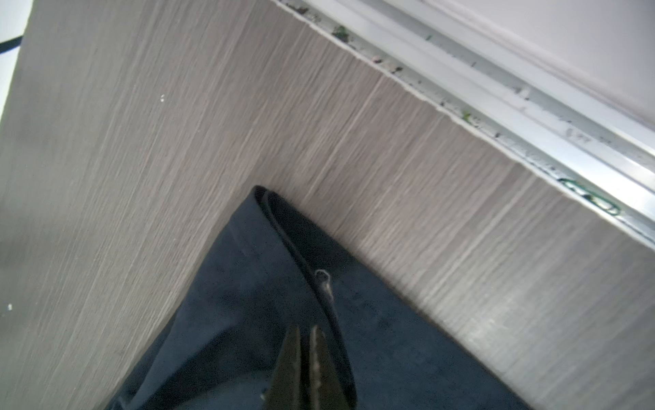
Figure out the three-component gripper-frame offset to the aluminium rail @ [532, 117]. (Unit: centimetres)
10.5 centimeters right, 7.4 centimeters up and 5.9 centimeters forward
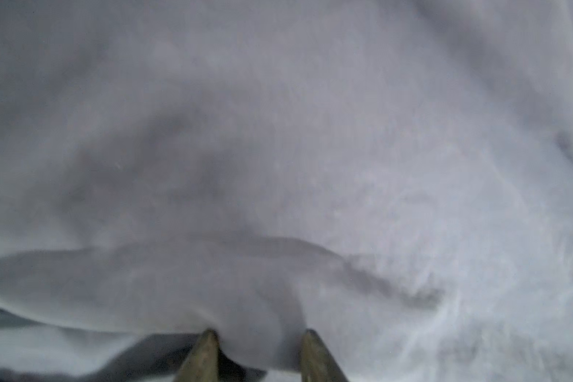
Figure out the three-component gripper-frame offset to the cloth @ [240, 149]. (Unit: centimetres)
0.4 centimeters left, 6.5 centimeters up and 3.3 centimeters forward
